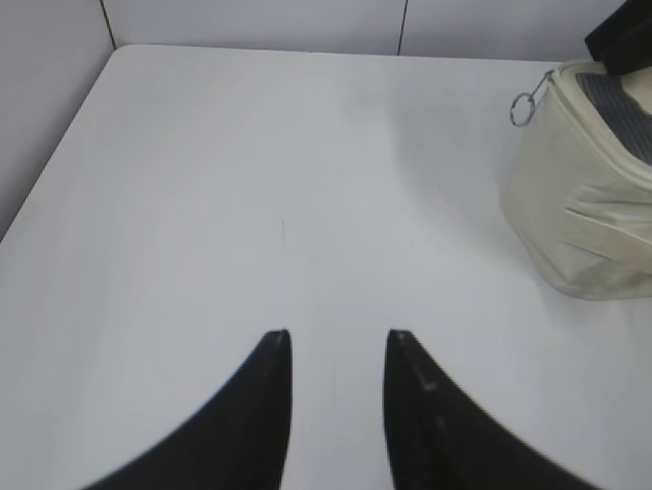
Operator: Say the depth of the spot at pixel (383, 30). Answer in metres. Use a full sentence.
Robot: The spot at pixel (383, 30) appears at a camera distance of 0.674 m.
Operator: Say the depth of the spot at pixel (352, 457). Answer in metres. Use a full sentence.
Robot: The spot at pixel (352, 457) appears at a camera distance of 0.337 m.
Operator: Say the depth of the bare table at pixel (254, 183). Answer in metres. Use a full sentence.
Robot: The bare table at pixel (254, 183) appears at a camera distance of 0.501 m.
